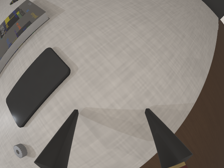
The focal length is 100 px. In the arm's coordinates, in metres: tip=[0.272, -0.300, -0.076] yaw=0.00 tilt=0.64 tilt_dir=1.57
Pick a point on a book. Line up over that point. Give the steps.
Book: pixel (9, 41)
Where the gripper would land if it went straight down: (112, 112)
Error right in the picture ≈ -0.223 m
Error up in the picture ≈ 0.132 m
Picture right, in the arm's axes = (cos(yaw), sin(yaw)) = (cos(0.00), sin(0.00)) = (1.000, 0.000)
Picture up, in the arm's axes = (-sin(yaw), cos(yaw)) = (0.000, 1.000)
Move = error right * picture right + error up * picture up = -0.223 * (1.000, 0.000) + 0.132 * (0.000, 1.000) = (-0.223, 0.132) m
New position = tip + move = (0.272, -0.300) + (-0.223, 0.132) = (0.049, -0.168) m
Length of the move = sqrt((-0.223)^2 + 0.132^2) = 0.259 m
Lined up to begin with (within 0.02 m)? 0.259 >= 0.02, so no
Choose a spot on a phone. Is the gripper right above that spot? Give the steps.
Phone: pixel (36, 86)
Where the gripper would land if it went straight down: (112, 112)
Error right in the picture ≈ -0.118 m
Error up in the picture ≈ 0.035 m
Picture right, in the arm's axes = (cos(yaw), sin(yaw)) = (cos(0.00), sin(0.00)) = (1.000, 0.000)
Picture up, in the arm's axes = (-sin(yaw), cos(yaw)) = (0.000, 1.000)
Move = error right * picture right + error up * picture up = -0.118 * (1.000, 0.000) + 0.035 * (0.000, 1.000) = (-0.118, 0.035) m
New position = tip + move = (0.272, -0.300) + (-0.118, 0.035) = (0.154, -0.265) m
Length of the move = sqrt((-0.118)^2 + 0.035^2) = 0.123 m
Lined up (within 0.02 m)? 0.123 >= 0.02, so no
